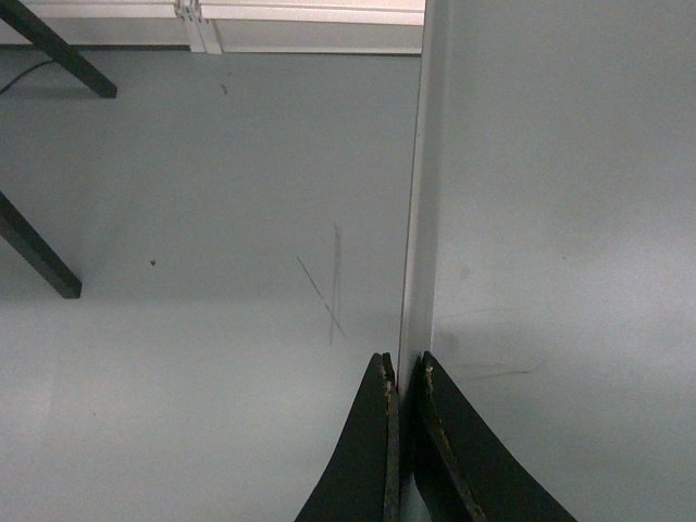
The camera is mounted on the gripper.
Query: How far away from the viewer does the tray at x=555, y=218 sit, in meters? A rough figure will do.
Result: 0.11
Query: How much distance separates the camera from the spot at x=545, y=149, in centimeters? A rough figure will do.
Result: 12
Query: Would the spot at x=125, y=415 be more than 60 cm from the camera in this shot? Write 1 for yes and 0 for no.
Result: 1
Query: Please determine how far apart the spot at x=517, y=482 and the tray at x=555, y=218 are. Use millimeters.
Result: 69
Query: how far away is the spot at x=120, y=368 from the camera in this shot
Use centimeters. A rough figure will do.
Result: 90
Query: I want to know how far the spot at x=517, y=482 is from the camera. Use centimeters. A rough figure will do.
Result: 7
